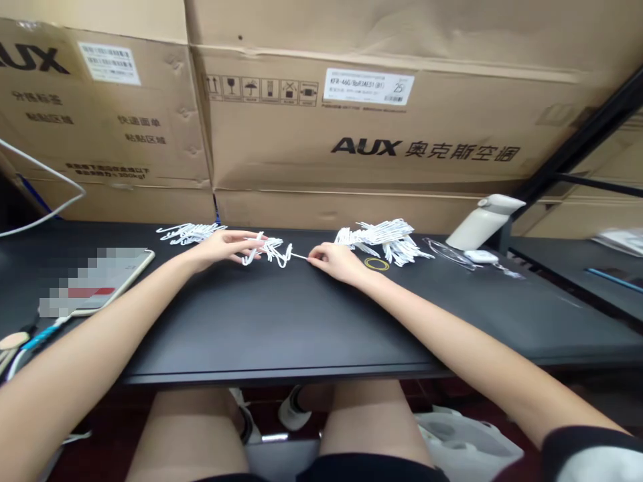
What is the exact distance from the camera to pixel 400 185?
1.665 feet

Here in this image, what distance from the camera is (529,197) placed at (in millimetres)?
574

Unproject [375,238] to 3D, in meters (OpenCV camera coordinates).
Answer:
(0.107, -0.007, 0.450)

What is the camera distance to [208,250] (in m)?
0.288

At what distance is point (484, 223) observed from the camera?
0.534 m

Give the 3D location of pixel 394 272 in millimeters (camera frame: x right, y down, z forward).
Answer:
(155, 90, 481)

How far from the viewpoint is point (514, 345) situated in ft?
1.135

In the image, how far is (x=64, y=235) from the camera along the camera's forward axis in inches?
14.69

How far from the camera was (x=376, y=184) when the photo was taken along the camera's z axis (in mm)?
494

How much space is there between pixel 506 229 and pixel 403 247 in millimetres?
342

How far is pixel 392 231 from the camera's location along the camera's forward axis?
0.466 m

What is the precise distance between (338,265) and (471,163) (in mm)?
417

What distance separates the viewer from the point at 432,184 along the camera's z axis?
1.704 ft

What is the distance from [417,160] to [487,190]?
22.7 cm

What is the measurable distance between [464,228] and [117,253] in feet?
2.418

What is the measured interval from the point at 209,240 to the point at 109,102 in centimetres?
33.8

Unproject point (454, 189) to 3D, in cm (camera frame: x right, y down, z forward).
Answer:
(30.5, -16.0, 54.1)
